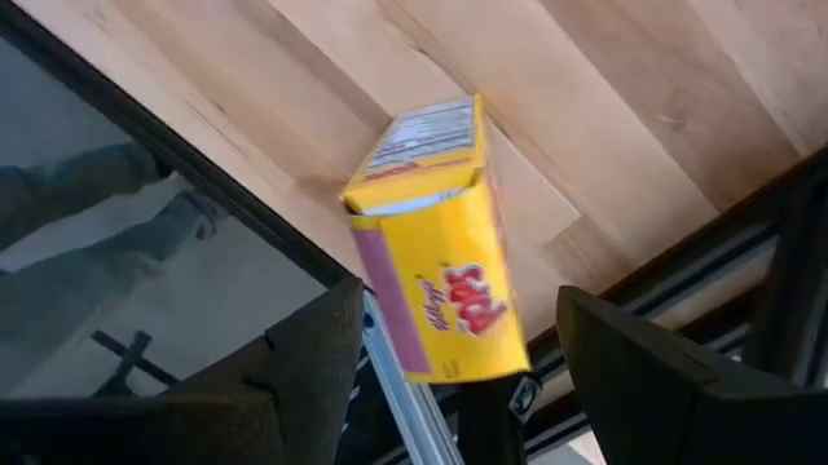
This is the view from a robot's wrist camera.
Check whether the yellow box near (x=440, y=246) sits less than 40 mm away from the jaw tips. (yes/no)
Yes

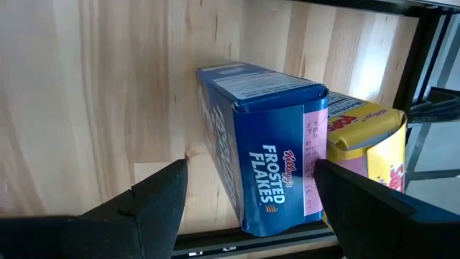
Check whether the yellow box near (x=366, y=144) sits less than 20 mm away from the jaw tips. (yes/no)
No

